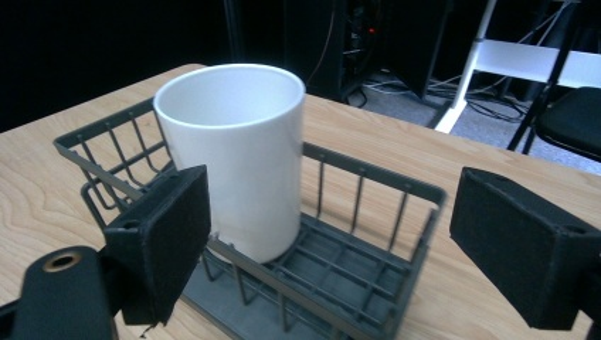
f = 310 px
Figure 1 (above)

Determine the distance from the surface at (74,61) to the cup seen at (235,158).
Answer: 112.0cm.
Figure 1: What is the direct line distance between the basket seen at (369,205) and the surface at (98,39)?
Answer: 110.5cm.
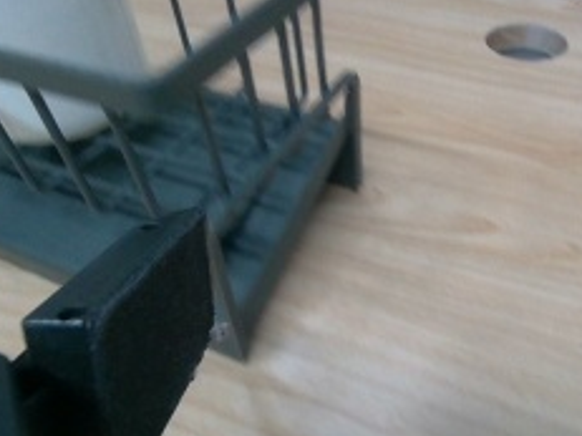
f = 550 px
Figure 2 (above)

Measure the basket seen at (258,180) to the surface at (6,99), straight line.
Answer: 11.0cm.
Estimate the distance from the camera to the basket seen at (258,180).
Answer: 15.9cm.
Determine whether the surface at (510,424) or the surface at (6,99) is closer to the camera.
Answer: The surface at (510,424).
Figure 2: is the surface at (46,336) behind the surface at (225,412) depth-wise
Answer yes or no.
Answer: No.
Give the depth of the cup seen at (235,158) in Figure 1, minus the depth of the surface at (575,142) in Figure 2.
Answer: -11.3cm.
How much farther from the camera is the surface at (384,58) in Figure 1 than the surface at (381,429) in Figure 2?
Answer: 184.1cm.
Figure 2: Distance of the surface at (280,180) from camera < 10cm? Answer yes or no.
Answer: No.
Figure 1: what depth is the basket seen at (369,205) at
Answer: 29.6cm.
